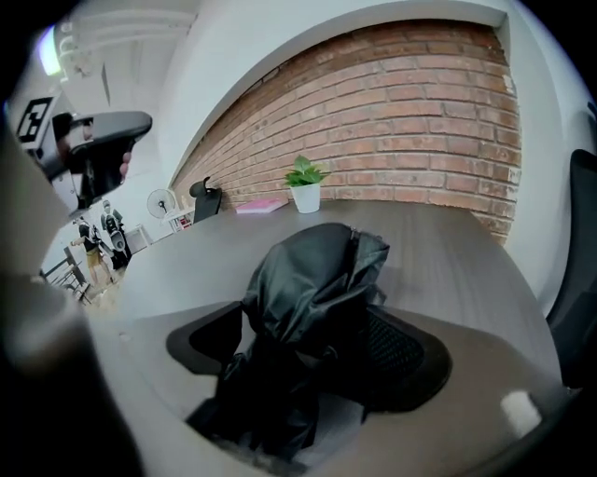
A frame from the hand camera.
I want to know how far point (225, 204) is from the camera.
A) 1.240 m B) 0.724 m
A
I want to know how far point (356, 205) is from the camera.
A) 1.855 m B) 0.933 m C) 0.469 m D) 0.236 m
C
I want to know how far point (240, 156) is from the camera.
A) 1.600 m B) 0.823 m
B
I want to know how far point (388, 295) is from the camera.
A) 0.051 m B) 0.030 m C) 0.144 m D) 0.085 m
C
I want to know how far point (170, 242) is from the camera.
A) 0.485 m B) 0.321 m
A
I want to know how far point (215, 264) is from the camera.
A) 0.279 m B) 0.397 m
A
